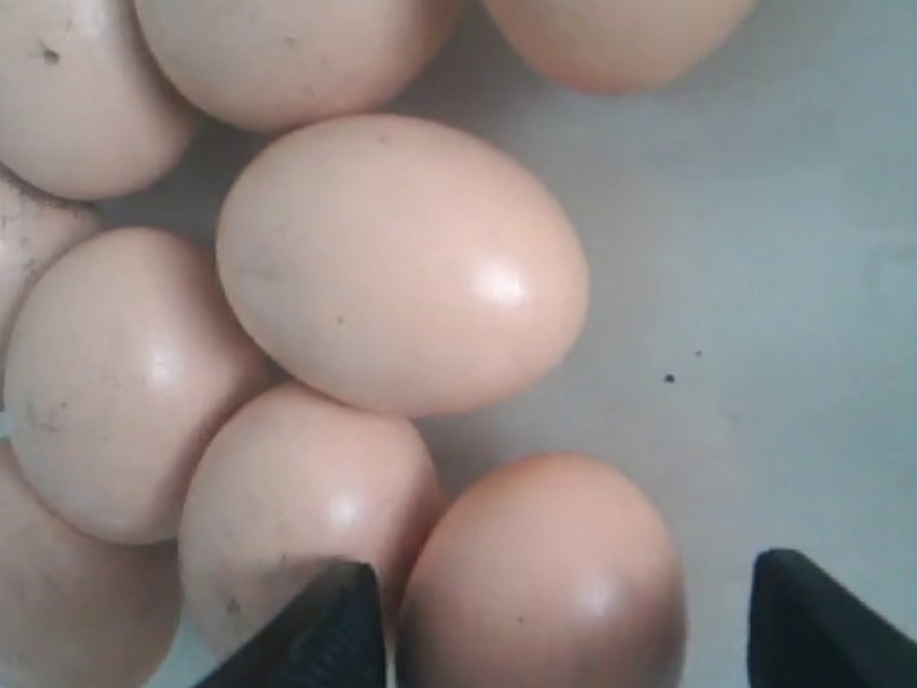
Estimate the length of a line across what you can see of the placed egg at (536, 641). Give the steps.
Actual size ~ 3.9 cm
Edges: (397, 641), (685, 641)
Size in pixels = 685 - 397 = 288 px
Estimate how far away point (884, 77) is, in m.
0.119
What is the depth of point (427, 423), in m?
0.161
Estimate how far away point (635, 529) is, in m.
0.114
